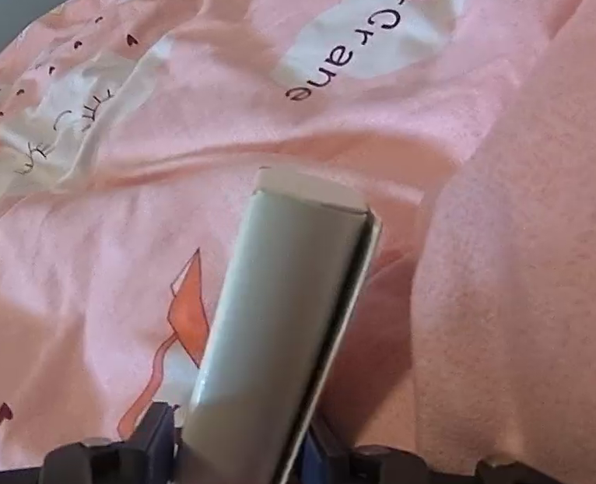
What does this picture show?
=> A slim, pale box is held upright between dark gripper jaws in front of pink printed fabric.
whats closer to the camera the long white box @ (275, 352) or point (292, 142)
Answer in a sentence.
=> Comparing how far the long white box @ (275, 352) and point (292, 142) are from the camera, the nearer is the long white box @ (275, 352).
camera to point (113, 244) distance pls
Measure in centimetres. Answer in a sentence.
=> The camera sees point (113, 244) at a depth of 29.5 centimetres.
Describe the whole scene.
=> A narrow silvery-white carton stands between the dark jaws of a gripper at the bottom of the view. Behind it lies rumpled pink fabric printed with an orange shape, small dark hearts and white patches, one of which has the word "Crane" on it. More plain pink fabric fills the right side.
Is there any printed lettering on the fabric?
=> Yes, there is lettering printed on the fabric.
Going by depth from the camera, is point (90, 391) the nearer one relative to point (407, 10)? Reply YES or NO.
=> YES
